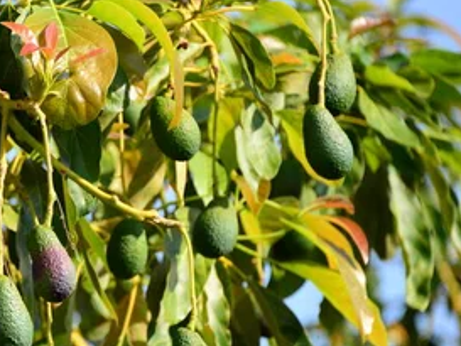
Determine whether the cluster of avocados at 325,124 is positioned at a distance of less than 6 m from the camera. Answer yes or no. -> yes
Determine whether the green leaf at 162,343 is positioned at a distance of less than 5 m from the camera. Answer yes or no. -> yes
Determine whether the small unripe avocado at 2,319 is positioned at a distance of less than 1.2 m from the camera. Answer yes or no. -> no
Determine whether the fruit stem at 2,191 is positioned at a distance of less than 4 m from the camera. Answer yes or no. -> yes
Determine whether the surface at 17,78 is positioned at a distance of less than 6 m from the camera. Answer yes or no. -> yes
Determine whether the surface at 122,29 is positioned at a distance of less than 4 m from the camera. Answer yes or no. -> yes
